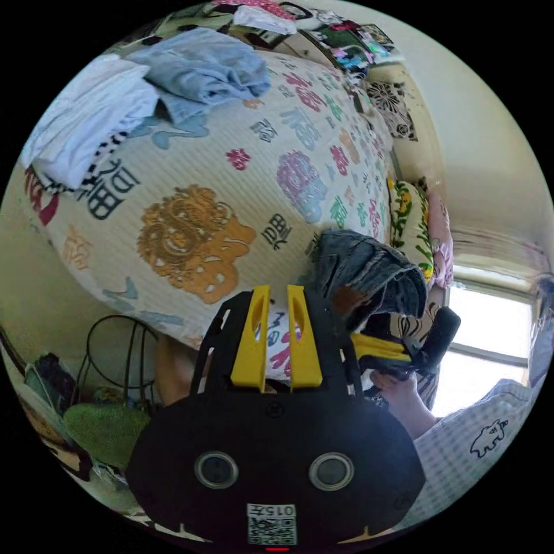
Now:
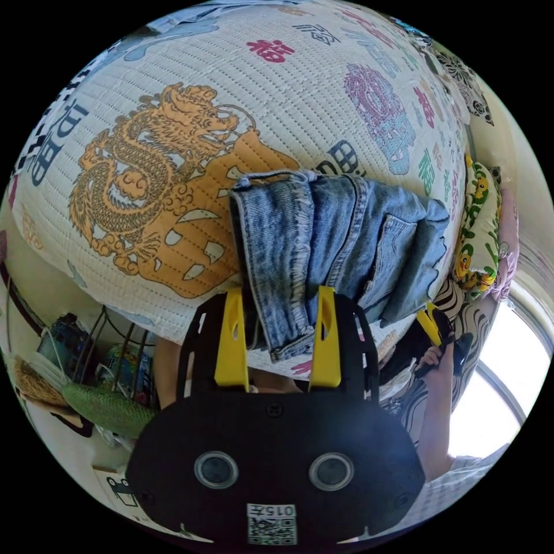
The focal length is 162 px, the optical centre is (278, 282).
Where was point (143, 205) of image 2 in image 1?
[185, 252]
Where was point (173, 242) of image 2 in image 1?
[200, 271]
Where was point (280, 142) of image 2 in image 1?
[246, 222]
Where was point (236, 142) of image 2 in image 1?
[227, 223]
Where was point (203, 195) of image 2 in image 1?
[214, 248]
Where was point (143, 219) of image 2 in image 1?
[185, 258]
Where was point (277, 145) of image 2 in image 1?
[245, 223]
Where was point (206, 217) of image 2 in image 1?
[216, 260]
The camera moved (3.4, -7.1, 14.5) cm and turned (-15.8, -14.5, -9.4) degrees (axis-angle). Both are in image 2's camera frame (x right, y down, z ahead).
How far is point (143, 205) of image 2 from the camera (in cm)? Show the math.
In image 1: (185, 252)
Lens distortion: too large to triangulate
Depth: about 9.3 cm
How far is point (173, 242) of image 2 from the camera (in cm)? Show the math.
In image 1: (200, 271)
Lens distortion: too large to triangulate
Depth: about 11.7 cm
